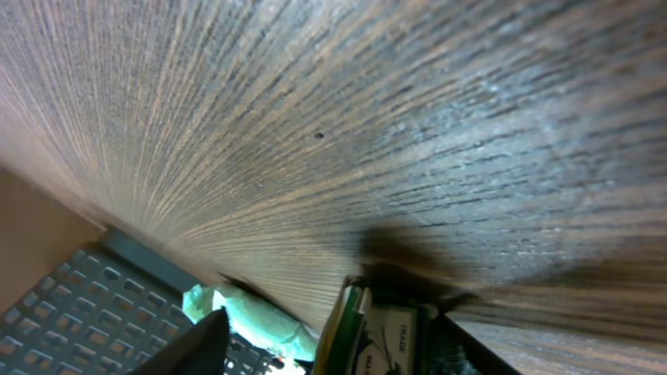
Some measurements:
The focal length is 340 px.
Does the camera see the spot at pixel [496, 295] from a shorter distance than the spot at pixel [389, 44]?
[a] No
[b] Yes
a
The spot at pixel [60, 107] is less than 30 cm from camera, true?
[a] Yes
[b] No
a
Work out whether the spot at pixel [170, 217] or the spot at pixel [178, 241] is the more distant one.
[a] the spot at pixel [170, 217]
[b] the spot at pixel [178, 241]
b
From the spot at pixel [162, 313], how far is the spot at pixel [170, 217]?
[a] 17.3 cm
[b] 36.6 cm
b
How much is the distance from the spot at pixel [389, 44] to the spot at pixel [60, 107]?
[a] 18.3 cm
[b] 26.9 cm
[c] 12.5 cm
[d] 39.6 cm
c
